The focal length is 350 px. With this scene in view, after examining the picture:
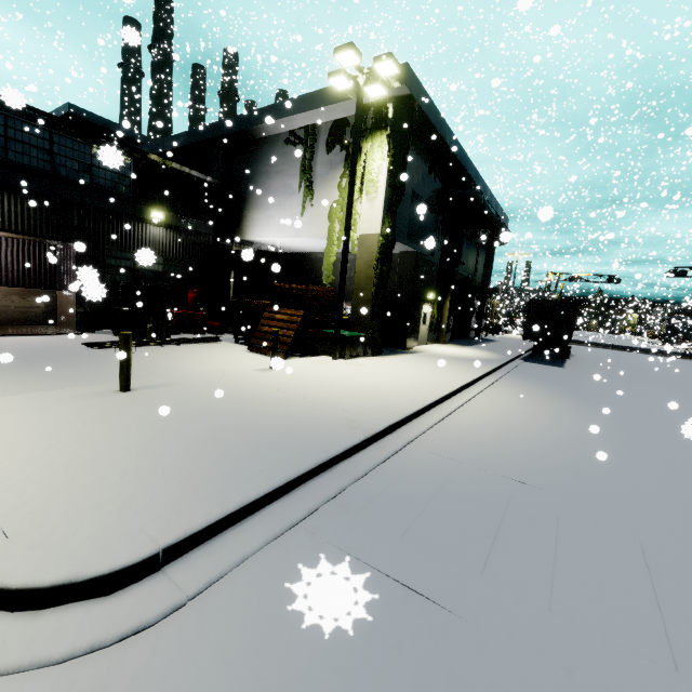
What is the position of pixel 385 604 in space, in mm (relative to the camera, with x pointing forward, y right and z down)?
(2875, 328, 2152)

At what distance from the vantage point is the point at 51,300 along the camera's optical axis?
14617mm

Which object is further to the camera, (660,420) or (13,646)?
(660,420)

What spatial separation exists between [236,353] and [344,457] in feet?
29.3

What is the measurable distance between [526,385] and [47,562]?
13726 millimetres

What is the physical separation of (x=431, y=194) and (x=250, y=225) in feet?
32.1

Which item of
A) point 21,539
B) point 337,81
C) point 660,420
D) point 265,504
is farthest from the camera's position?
point 337,81

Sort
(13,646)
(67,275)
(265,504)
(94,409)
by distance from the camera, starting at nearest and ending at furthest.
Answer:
(13,646), (265,504), (94,409), (67,275)

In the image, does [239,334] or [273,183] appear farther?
[273,183]

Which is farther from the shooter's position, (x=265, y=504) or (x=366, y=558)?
(x=265, y=504)

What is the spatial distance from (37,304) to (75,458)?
14186mm

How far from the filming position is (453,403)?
9.09m

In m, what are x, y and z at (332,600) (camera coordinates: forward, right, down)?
(0.45, -0.02, 0.33)

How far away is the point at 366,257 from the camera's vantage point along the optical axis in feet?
45.9

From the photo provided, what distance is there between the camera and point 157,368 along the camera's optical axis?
9.55 m

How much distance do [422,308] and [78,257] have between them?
16.1 metres

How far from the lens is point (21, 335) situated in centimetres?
1210

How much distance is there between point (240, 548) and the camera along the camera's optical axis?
323 centimetres

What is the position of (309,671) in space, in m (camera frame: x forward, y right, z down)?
(2.31, -0.24, 2.18)

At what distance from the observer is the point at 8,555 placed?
2.64 metres

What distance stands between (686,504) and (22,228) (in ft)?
61.9

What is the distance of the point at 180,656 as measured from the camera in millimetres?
2324

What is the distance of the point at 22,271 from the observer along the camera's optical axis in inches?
540
